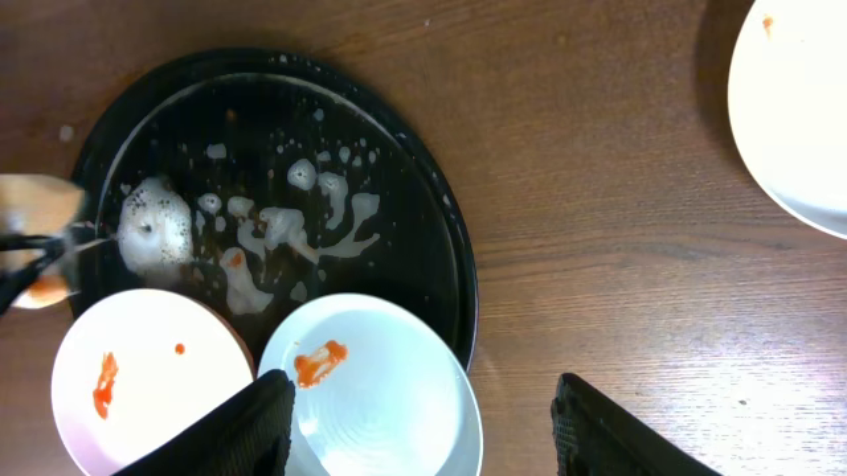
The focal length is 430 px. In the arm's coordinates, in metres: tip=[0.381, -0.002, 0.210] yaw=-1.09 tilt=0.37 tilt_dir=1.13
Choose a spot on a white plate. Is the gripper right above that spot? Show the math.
White plate: at (172, 385)
Where the gripper would land: (491, 245)
Error right in the picture ≈ -0.278 m
Error up in the picture ≈ -0.139 m
Picture right, in the arm's axes = (cos(yaw), sin(yaw)) = (cos(-1.09), sin(-1.09)) = (0.462, -0.887)
Picture up, in the arm's axes = (-sin(yaw), cos(yaw)) = (0.887, 0.462)
Move = error right * picture right + error up * picture up = -0.278 * (0.462, -0.887) + (-0.139) * (0.887, 0.462) = (-0.252, 0.182) m
Target = tip + move = (0.381, -0.002) + (-0.252, 0.182) = (0.129, 0.180) m
Length of the move = sqrt((-0.252)^2 + 0.182^2) = 0.311 m
Lined up (within 0.02 m)? 0.311 >= 0.02, so no
